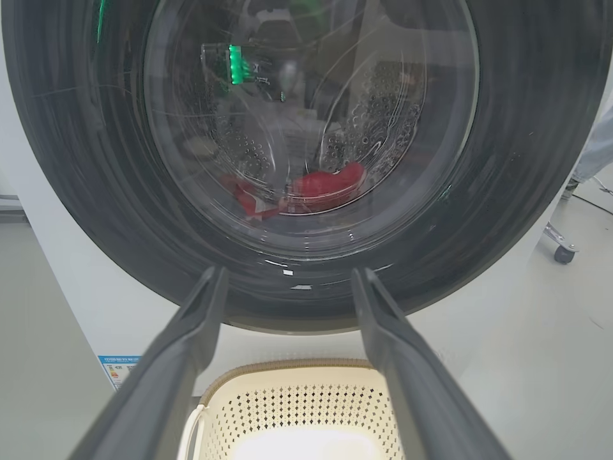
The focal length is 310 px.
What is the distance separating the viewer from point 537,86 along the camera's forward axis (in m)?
0.25

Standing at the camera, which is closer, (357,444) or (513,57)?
(513,57)

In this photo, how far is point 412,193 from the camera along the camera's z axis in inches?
13.32

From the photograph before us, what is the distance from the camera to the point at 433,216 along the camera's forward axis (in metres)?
0.33

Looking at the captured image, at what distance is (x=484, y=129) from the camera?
29.0cm

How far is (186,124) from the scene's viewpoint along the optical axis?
0.30 m

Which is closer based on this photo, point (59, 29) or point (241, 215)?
point (59, 29)

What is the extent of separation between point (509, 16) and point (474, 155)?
4.34 inches

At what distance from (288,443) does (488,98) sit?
0.48 metres

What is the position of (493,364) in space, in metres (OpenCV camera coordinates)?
(0.401, 0.289, 0.658)

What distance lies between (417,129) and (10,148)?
1.285 ft

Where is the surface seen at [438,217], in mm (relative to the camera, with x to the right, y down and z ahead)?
(135, -13, 323)

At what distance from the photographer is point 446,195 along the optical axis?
0.32 meters

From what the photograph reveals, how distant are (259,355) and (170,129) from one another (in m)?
0.30

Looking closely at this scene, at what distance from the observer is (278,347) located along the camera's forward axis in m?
0.41

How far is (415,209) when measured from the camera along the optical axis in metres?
0.34
